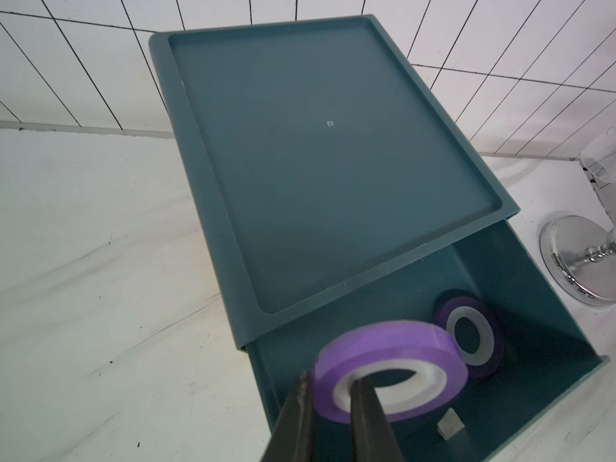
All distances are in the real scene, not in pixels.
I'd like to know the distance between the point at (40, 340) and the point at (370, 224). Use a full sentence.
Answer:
Measured point to point, the point at (40, 340) and the point at (370, 224) are 371 millimeters apart.
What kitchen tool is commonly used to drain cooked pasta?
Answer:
A colander
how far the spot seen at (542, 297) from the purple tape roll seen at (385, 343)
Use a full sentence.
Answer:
The distance from the spot seen at (542, 297) to the purple tape roll seen at (385, 343) is 159 millimeters.
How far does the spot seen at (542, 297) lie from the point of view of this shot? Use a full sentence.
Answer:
Along the camera's viewing axis, the spot seen at (542, 297) is 166 millimeters out.
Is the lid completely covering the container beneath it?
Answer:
No, it's partly open
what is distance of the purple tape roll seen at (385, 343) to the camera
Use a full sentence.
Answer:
The distance from the camera to the purple tape roll seen at (385, 343) is 77 millimeters.
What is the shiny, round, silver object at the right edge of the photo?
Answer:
A round metal base
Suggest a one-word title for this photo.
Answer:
Gripped
